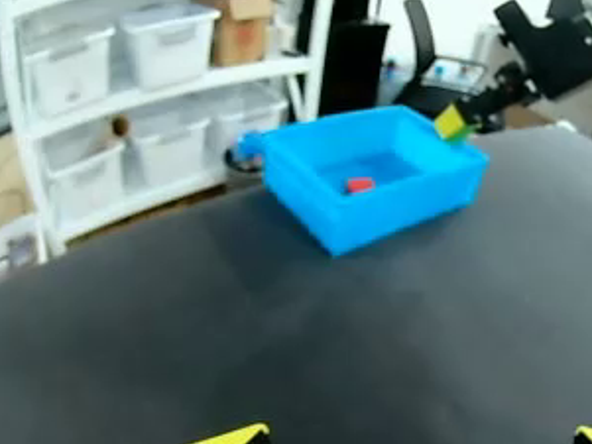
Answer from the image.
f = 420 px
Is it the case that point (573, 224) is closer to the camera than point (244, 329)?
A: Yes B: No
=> B
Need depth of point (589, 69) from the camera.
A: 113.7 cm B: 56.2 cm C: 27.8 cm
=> C
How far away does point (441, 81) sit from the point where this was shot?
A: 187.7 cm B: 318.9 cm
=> A
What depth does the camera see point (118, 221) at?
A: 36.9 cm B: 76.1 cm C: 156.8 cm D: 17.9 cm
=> C
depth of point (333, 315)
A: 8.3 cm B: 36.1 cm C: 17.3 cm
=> B
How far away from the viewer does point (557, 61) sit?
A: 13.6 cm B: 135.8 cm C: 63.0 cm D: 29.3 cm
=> D
